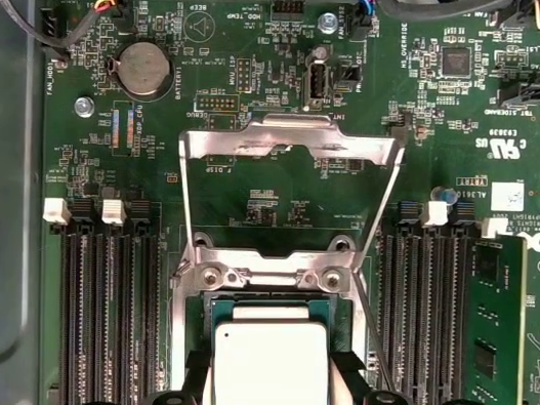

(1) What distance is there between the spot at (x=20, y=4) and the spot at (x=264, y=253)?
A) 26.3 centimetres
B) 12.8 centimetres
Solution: B
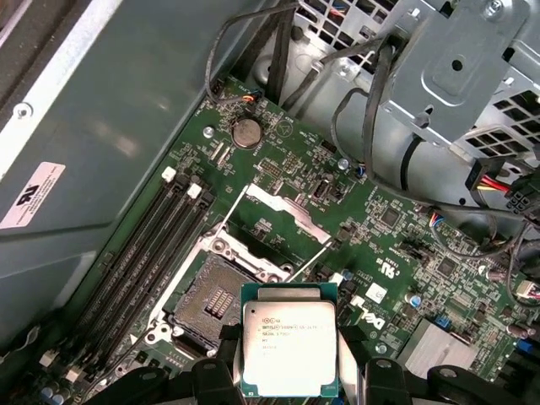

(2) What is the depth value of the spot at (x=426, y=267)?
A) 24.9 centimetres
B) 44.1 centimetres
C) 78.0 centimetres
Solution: A
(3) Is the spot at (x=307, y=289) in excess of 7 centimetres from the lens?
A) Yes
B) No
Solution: A
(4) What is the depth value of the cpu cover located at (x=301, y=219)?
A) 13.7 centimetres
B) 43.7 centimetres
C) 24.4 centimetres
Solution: C
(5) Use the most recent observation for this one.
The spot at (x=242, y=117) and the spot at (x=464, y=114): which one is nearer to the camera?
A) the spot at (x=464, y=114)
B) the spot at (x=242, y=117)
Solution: A
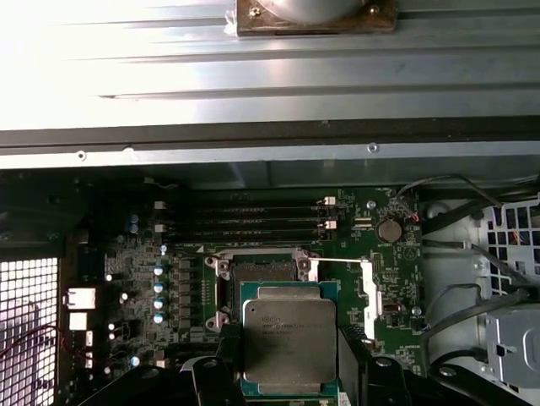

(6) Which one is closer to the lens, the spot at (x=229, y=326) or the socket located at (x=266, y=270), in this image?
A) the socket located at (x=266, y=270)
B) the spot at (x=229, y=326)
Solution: B
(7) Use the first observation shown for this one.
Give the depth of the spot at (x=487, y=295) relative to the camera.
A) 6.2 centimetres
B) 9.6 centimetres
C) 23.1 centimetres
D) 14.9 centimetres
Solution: D
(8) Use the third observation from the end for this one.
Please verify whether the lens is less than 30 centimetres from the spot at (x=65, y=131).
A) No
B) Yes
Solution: B
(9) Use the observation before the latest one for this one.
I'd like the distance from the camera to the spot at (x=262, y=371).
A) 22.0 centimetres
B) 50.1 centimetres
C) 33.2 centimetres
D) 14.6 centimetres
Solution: D
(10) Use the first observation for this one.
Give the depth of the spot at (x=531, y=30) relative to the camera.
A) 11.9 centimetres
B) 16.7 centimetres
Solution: B
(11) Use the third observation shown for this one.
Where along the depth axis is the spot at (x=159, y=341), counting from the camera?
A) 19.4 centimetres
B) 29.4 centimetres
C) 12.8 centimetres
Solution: B
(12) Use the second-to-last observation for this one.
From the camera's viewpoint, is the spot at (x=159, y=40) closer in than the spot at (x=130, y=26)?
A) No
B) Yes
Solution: A
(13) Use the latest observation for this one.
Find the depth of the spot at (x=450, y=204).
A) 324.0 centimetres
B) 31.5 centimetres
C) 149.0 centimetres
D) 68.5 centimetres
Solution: B
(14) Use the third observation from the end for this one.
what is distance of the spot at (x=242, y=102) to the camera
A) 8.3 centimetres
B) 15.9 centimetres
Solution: B
